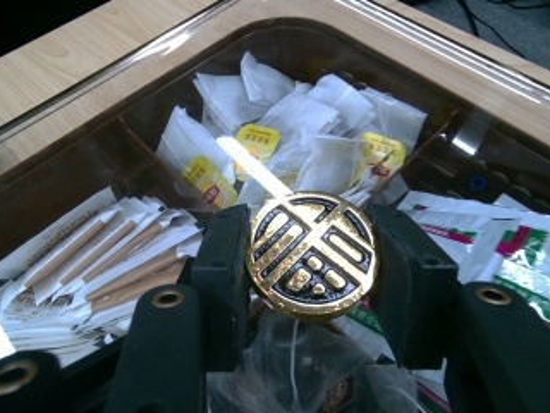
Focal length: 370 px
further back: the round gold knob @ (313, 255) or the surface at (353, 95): The surface at (353, 95)
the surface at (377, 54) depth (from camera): 20.7 centimeters
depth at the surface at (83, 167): 19.3 centimeters
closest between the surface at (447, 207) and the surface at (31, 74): The surface at (447, 207)
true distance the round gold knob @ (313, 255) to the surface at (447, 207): 13.2 centimeters
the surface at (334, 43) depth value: 22.0 centimeters
